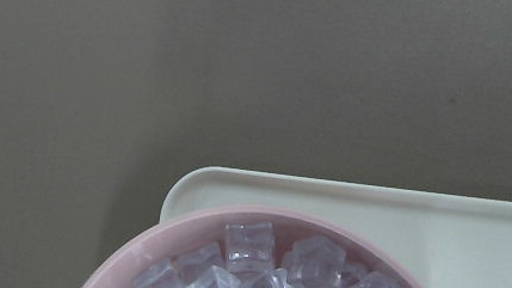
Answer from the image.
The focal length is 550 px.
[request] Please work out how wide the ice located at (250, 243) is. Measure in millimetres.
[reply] 25mm
